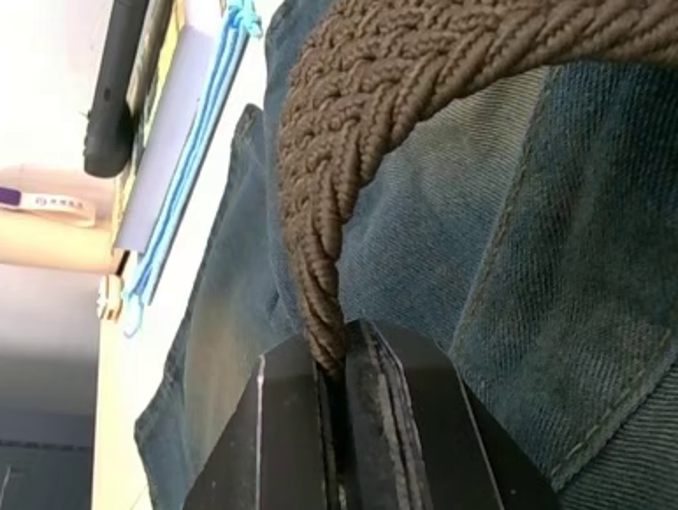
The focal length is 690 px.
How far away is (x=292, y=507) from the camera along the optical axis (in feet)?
0.19

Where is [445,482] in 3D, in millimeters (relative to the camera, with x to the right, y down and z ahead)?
(9, 20, 60)

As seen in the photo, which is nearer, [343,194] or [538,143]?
[343,194]

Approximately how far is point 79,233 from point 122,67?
0.870ft

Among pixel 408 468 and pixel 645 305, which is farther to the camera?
pixel 645 305

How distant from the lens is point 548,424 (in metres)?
0.12

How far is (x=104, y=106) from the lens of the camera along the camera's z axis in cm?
58.5

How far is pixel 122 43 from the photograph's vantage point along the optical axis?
1.818 ft

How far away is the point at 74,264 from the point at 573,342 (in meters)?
0.74

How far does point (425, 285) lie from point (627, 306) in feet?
0.25

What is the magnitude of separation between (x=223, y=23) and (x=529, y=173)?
37.8cm

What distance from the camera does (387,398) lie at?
7.1cm

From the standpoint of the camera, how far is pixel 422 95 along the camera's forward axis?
0.248ft

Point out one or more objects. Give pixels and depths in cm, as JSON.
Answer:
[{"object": "strap", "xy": [454, 55], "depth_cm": 7.5}]

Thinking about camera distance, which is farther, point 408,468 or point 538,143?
point 538,143

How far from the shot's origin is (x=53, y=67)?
689 mm

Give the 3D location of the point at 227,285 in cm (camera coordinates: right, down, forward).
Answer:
(-6.5, 1.8, 39.3)

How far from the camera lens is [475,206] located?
0.541ft
